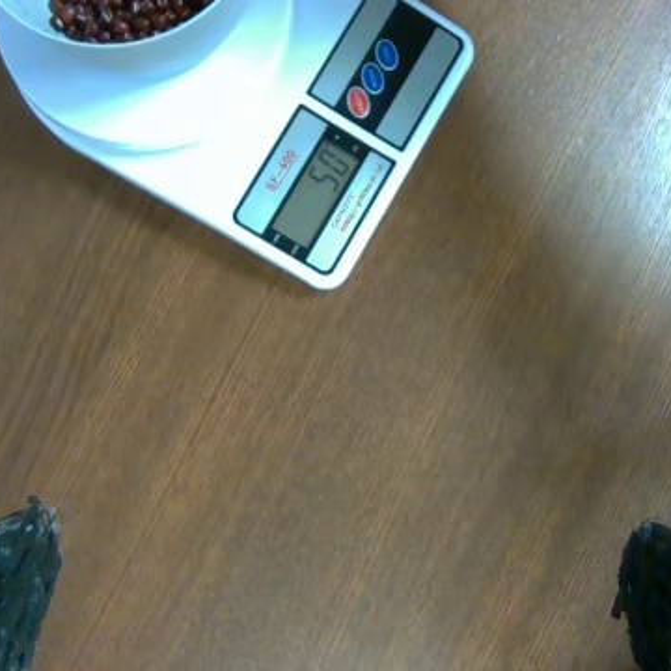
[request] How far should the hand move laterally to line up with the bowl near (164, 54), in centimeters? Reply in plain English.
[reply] With respect to the gripper tips, the lateral displacement of the bowl near (164, 54) is 7.7 cm left.
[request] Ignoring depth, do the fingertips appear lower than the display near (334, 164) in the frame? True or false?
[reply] True.
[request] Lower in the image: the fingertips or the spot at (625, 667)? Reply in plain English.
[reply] The spot at (625, 667) is lower in the image.
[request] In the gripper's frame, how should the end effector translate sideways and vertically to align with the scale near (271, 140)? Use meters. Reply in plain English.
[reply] The in-plane displacement from the gripper axis to the scale near (271, 140) amounts to 0.038 m left and 0.028 m up.
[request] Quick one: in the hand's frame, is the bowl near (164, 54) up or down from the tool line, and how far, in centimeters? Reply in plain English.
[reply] For the arm to point straight at the bowl near (164, 54), its up/down shift in the gripper frame is 6.7 cm up.
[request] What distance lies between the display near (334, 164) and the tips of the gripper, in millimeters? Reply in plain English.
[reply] The straight-line distance between the gripper tips and the display near (334, 164) is 236 mm.
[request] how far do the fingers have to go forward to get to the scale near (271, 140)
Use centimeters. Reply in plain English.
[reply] In the pointing direction, the distance still to close between the jaws and the scale near (271, 140) is 23.7 cm.
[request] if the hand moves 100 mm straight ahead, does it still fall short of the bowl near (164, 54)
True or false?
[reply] True.
